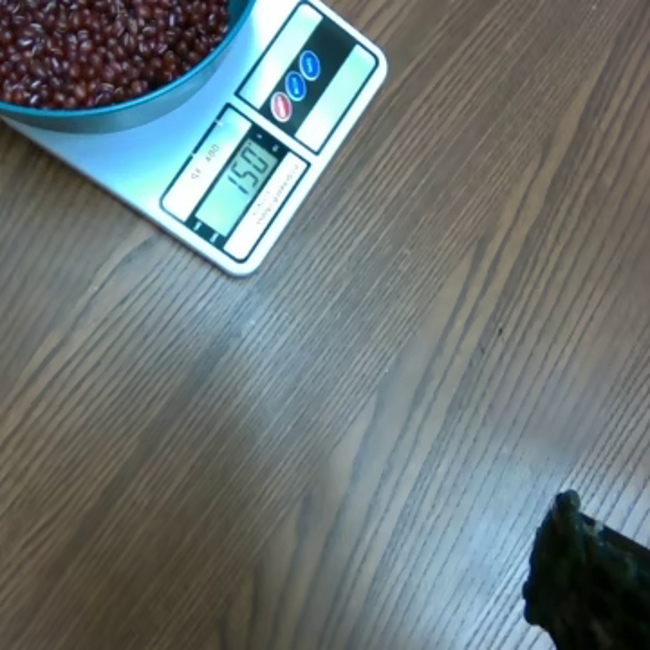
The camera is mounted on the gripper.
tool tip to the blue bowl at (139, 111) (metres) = 0.21
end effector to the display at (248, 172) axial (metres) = 0.25
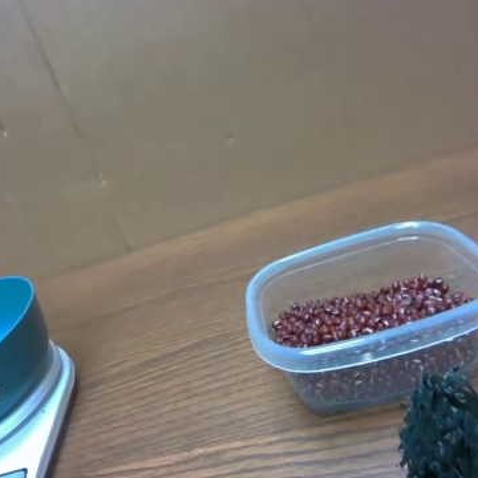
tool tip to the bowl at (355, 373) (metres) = 0.19
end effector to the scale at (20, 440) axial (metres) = 0.17
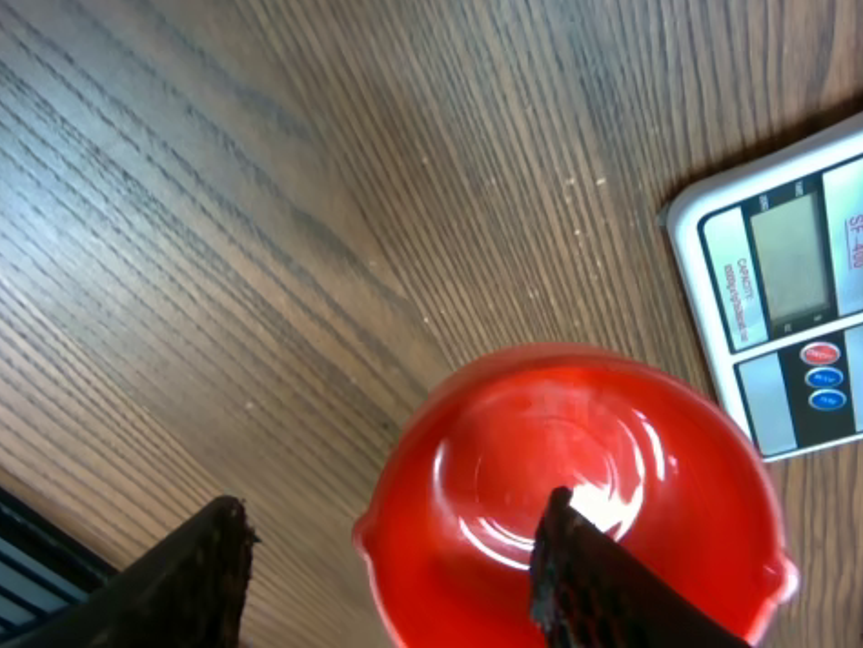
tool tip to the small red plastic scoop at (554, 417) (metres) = 0.03
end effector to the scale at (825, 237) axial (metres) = 0.12
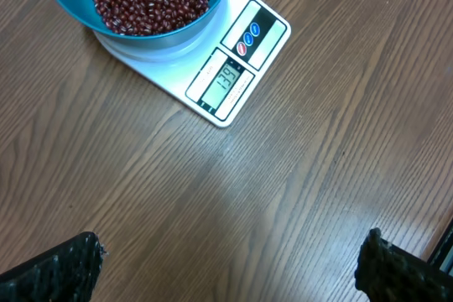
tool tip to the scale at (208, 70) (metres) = 0.25
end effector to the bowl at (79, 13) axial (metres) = 0.19
